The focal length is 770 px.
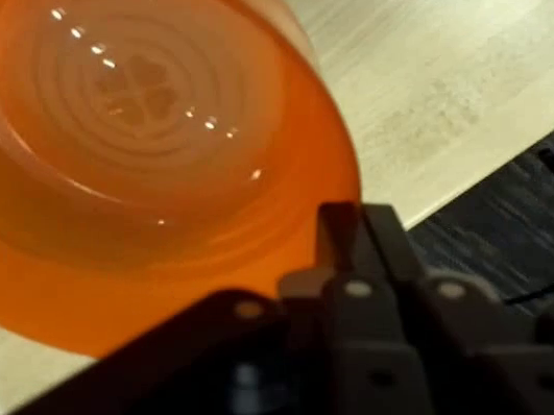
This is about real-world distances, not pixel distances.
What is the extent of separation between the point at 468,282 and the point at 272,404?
40 mm

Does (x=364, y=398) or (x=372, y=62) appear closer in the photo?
(x=364, y=398)

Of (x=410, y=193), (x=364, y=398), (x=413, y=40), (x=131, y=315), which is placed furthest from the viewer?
(x=410, y=193)

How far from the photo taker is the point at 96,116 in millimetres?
220

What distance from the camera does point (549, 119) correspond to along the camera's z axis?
318 millimetres

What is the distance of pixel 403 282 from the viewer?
137 mm

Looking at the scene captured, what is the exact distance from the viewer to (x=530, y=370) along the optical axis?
0.103 metres

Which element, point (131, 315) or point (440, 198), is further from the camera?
point (440, 198)

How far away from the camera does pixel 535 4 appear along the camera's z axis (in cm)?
29.2

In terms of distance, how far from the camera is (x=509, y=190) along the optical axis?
156.1cm

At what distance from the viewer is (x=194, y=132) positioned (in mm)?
225

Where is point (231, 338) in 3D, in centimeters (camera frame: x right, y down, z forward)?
(-0.7, 1.9, 11.1)

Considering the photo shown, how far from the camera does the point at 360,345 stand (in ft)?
0.346

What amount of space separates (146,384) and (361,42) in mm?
217

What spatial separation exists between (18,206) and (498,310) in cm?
14.2

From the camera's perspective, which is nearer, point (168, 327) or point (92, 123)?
point (168, 327)

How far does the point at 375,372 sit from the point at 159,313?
12.6 centimetres

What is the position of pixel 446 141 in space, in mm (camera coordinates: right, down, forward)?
(69, -27, 317)

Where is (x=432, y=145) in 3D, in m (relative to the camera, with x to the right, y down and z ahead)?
(0.063, -0.026, 0.318)

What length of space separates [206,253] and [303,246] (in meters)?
0.031

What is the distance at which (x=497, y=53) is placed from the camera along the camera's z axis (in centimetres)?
30.0

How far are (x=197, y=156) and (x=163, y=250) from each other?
30 mm

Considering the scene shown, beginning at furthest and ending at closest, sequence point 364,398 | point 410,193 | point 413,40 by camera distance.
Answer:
1. point 410,193
2. point 413,40
3. point 364,398
